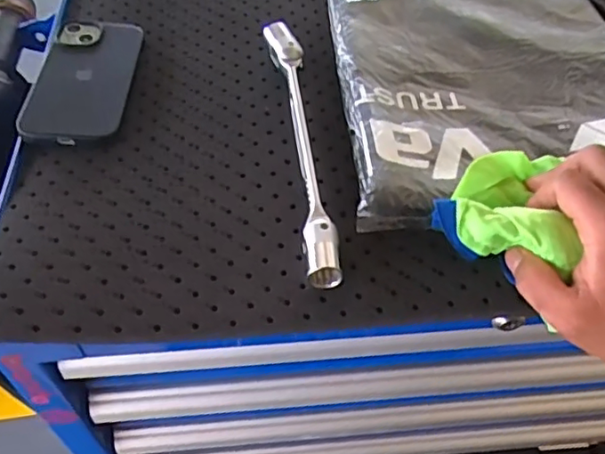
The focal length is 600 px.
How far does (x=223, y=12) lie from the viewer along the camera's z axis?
1.894ft

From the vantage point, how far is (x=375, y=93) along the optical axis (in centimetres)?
47.9

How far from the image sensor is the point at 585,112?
46.5 centimetres

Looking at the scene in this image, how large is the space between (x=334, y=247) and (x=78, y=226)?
17.1cm

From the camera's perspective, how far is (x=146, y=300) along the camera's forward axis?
0.368 metres

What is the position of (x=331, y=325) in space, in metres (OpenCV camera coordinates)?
(0.018, 0.060, 0.365)

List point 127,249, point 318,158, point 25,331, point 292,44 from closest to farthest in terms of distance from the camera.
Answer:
point 25,331 < point 127,249 < point 318,158 < point 292,44

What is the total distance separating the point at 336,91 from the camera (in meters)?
0.499

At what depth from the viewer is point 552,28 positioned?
522 millimetres

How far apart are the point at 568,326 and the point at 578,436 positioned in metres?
0.306

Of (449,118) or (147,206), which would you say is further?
(449,118)

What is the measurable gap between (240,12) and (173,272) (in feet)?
1.003

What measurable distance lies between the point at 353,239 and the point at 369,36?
8.46 inches

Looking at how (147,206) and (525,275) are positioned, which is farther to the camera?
(147,206)

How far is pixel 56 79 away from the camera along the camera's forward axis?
48.2 cm

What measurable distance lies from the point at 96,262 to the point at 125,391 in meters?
0.150

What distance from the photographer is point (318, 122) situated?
482mm

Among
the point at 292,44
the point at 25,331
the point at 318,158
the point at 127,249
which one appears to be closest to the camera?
the point at 25,331

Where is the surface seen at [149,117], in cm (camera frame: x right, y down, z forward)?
(-12.2, -8.7, 47.8)

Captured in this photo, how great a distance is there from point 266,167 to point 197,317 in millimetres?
135

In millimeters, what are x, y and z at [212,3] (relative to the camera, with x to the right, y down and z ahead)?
(-88, -219, 586)

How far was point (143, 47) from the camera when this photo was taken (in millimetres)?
532

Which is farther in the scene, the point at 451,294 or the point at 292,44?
the point at 292,44
